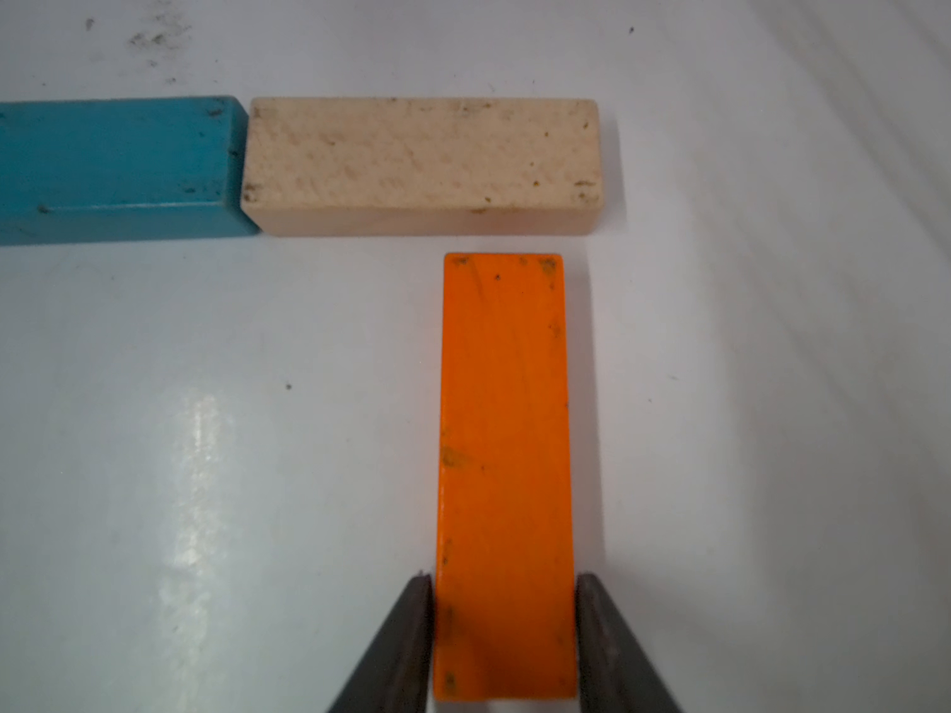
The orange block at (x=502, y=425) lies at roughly 4 inches from the camera.
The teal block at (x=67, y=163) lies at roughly 4 inches from the camera.
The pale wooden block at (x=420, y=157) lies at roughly 4 inches from the camera.
